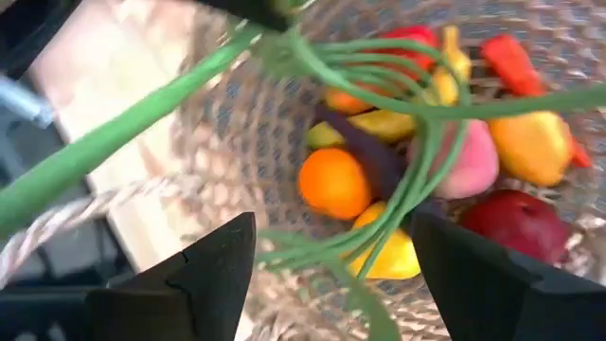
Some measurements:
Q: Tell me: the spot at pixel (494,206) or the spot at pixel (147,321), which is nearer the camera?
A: the spot at pixel (147,321)
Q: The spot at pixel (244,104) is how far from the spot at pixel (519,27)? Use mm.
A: about 263 mm
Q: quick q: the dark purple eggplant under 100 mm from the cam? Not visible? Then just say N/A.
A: no
